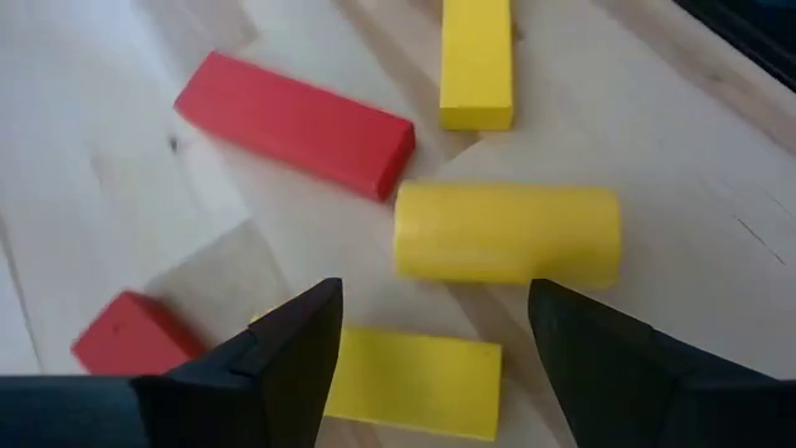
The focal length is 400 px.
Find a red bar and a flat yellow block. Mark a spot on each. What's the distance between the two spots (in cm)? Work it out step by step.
Red bar: pixel (295, 121), depth ≈ 14.3 cm
Flat yellow block: pixel (413, 376), depth ≈ 11.2 cm
Difference in the image plane ≈ 8.9 cm
Depth difference = 14.3 − 11.2 = 3.1 cm
Total distance = √(difference in the image plane² + depth difference²) = √(8.9² + 3.1²) = 9.4 cm
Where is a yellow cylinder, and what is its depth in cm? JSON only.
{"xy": [509, 233], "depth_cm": 10.8}
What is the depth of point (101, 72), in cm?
18.1
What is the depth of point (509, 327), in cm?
12.6
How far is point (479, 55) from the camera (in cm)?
14.3
